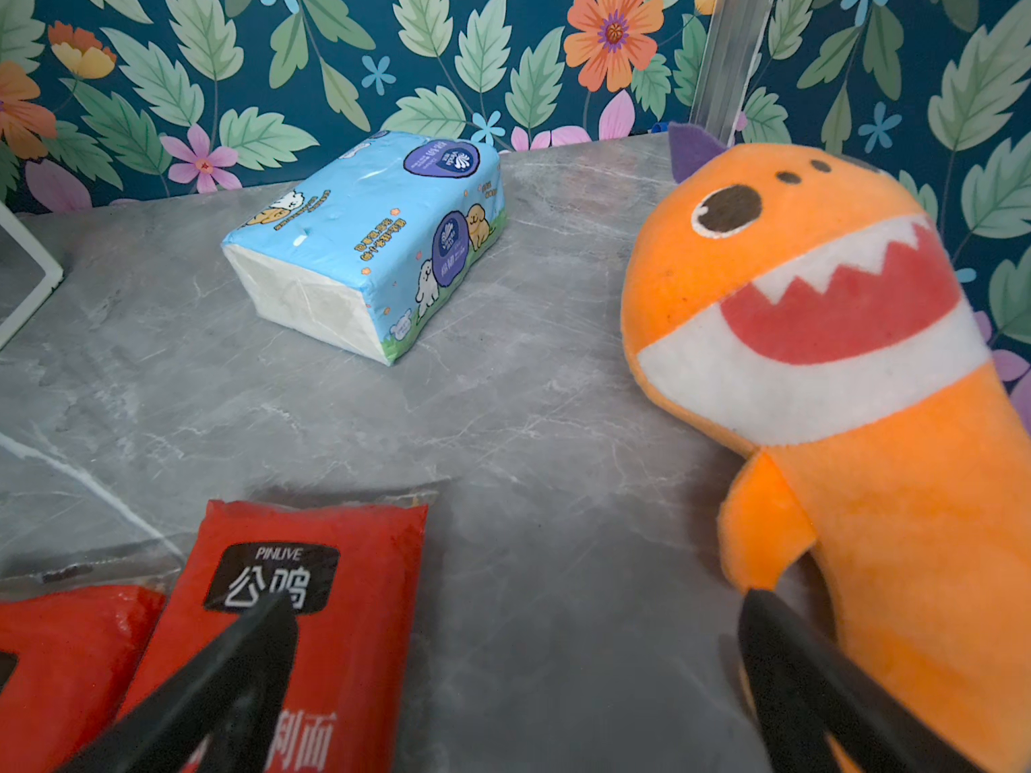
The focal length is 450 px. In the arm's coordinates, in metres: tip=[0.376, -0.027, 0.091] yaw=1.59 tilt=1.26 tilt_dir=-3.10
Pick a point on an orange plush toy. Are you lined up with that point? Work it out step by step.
Orange plush toy: pixel (800, 333)
Spot straight below the gripper: (522, 699)
Error right in the image ≈ 0.092 m
Error up in the image ≈ 0.073 m
Image right, in the arm's axes = (cos(yaw), sin(yaw)) = (cos(1.59), sin(1.59)) = (-0.019, 1.000)
Image up, in the arm's axes = (-sin(yaw), cos(yaw)) = (-1.000, -0.019)
Move = error right × image right + error up × image up = 0.092 × (-0.019, 1.000) + 0.073 × (-1.000, -0.019) = (-0.075, 0.091) m
New position = tip + move = (0.376, -0.027) + (-0.075, 0.091) = (0.301, 0.064) m
Distance to move = √((-0.075)² + 0.091²) = 0.118 m
Lined up (within 0.02 m)? 0.118 ≥ 0.02, so no
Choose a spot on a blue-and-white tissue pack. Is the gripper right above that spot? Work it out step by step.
Blue-and-white tissue pack: pixel (360, 252)
Spot straight below the gripper: (522, 699)
Error right in the image ≈ -0.070 m
Error up in the image ≈ 0.153 m
Image right, in the arm's axes = (cos(yaw), sin(yaw)) = (cos(1.59), sin(1.59)) = (-0.019, 1.000)
Image up, in the arm's axes = (-sin(yaw), cos(yaw)) = (-1.000, -0.019)
Move = error right × image right + error up × image up = -0.070 × (-0.019, 1.000) + 0.153 × (-1.000, -0.019) = (-0.152, -0.073) m
New position = tip + move = (0.376, -0.027) + (-0.152, -0.073) = (0.224, -0.100) m
Distance to move = √((-0.152)² + (-0.073)²) = 0.169 m
Lined up (within 0.02 m)? 0.169 ≥ 0.02, so no
